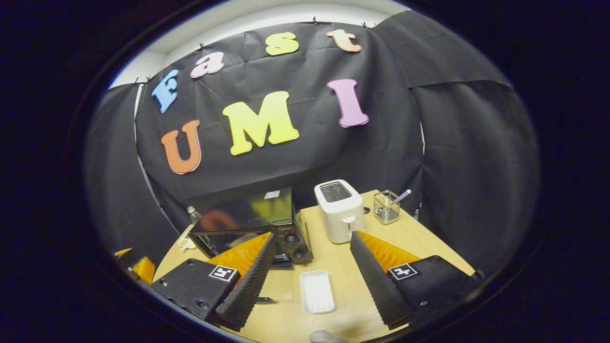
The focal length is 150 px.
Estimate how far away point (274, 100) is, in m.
0.663
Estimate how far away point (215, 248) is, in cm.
38.2
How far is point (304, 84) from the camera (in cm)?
66.7
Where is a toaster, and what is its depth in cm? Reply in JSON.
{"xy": [339, 209], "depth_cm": 41.0}
